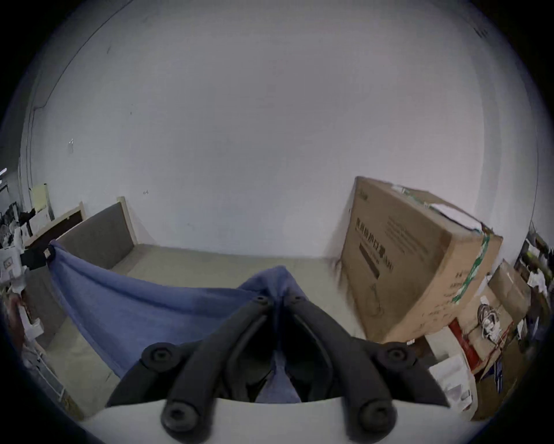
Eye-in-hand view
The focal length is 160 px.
> What distance is the spot at (279, 259) from the camera at?
A: 21 centimetres
B: 10 centimetres
C: 95 centimetres
D: 45 centimetres
C
> How far into the scene is the spot at (307, 87), counting from the camera?
A: 59 centimetres
B: 12 centimetres
C: 34 centimetres
D: 20 centimetres
A
> What's the depth to the spot at (315, 332)?
A: 6 centimetres
B: 26 centimetres
C: 13 centimetres
D: 54 centimetres
A
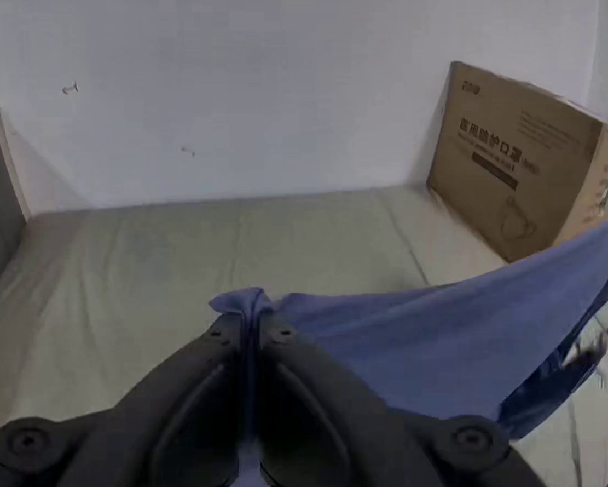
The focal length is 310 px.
> What distance is the spot at (122, 310) from the camera at?
A: 59 centimetres
B: 86 centimetres
A
> How far into the scene is the spot at (142, 276), counting from the camera?
A: 67 centimetres
B: 113 centimetres
A
> What's the depth to the spot at (490, 122)?
A: 422 centimetres
B: 147 centimetres
C: 249 centimetres
D: 87 centimetres
D
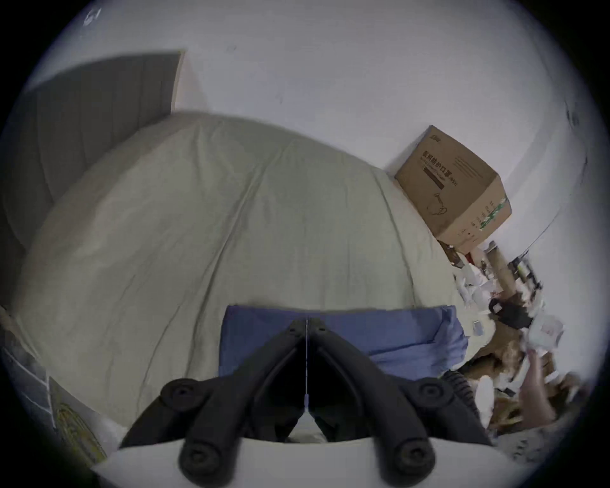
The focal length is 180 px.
> What distance is the spot at (390, 217) from the camera at?
A: 65 centimetres
B: 118 centimetres
A
> How far into the scene is the spot at (261, 376), counting from the camera?
A: 6 centimetres
B: 4 centimetres
A
> What's the depth to the spot at (417, 333)?
A: 65 centimetres
B: 32 centimetres
C: 16 centimetres
D: 130 centimetres
B
